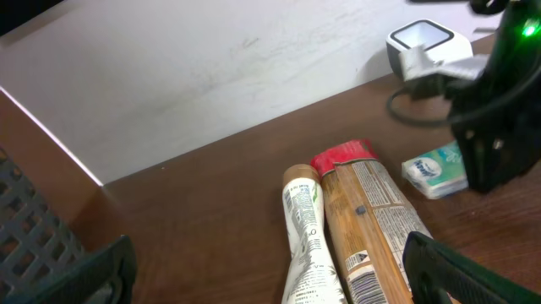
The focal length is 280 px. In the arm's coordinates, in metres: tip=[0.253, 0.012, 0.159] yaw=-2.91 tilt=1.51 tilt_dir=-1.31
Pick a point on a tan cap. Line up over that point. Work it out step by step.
Tan cap: at (301, 170)
Where the gripper would land: below the picture
Error right in the picture: about -0.008 m
Error up in the picture: about 0.208 m
Picture right, in the arm's axes = (cos(yaw), sin(yaw)) = (cos(-2.91), sin(-2.91)) = (-0.973, -0.230)
Picture up, in the arm's axes = (-sin(yaw), cos(yaw)) = (0.230, -0.973)
Move = error right * picture right + error up * picture up = -0.008 * (-0.973, -0.230) + 0.208 * (0.230, -0.973) = (0.056, -0.201) m
Goal = tip + move = (0.253, 0.012) + (0.056, -0.201) = (0.309, -0.189) m
Length of the move = sqrt(0.056^2 + (-0.201)^2) = 0.209 m
Lined up to begin with (within 0.02 m)? 0.209 >= 0.02, so no
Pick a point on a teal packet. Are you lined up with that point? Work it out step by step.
Teal packet: at (434, 172)
Where the gripper would land: below the picture
Error right in the picture: about 0.122 m
Error up in the picture: about 0.164 m
Picture right, in the arm's axes = (cos(yaw), sin(yaw)) = (cos(-2.91), sin(-2.91)) = (-0.973, -0.230)
Picture up, in the arm's axes = (-sin(yaw), cos(yaw)) = (0.230, -0.973)
Move = error right * picture right + error up * picture up = 0.122 * (-0.973, -0.230) + 0.164 * (0.230, -0.973) = (-0.081, -0.188) m
Goal = tip + move = (0.253, 0.012) + (-0.081, -0.188) = (0.172, -0.176) m
Length of the move = sqrt((-0.081)^2 + (-0.188)^2) = 0.205 m
Lined up (within 0.02 m)? 0.205 >= 0.02, so no
